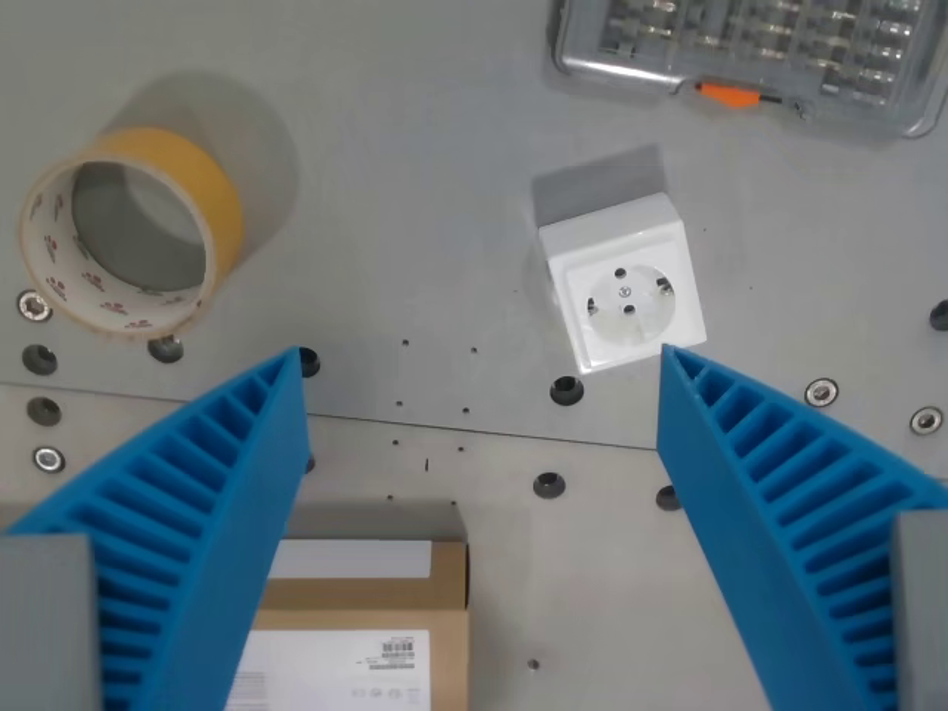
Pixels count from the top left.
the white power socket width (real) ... 2.5 inches
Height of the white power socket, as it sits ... 2.0 inches
